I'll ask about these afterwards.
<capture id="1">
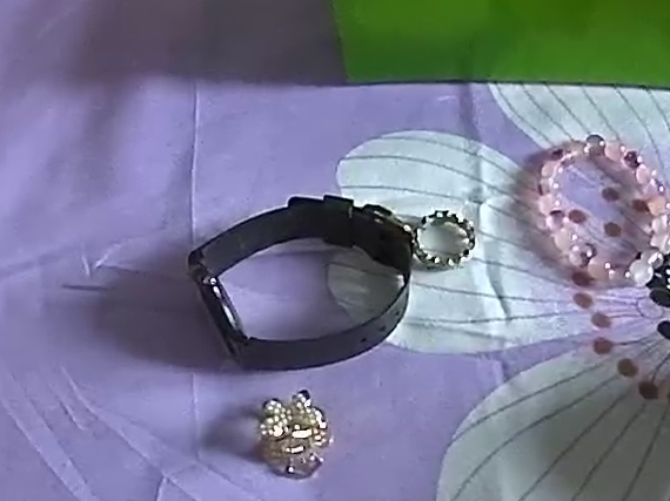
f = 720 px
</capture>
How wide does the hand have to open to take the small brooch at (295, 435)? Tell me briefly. Edge to edge, the small brooch at (295, 435) spans 22 millimetres.
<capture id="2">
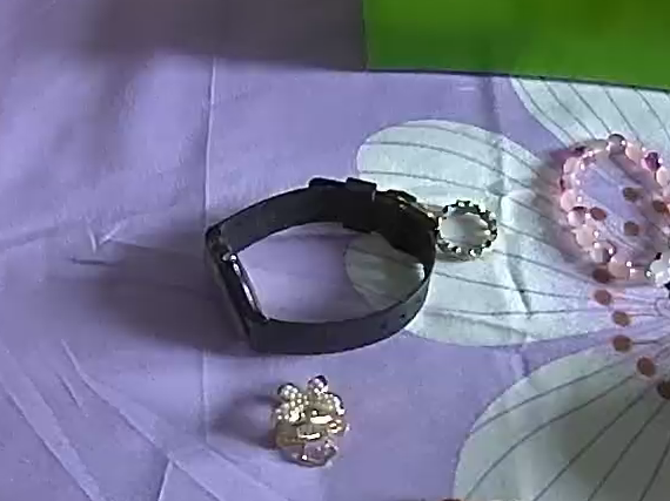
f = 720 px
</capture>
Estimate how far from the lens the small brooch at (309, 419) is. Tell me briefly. The camera is separated from the small brooch at (309, 419) by 207 millimetres.
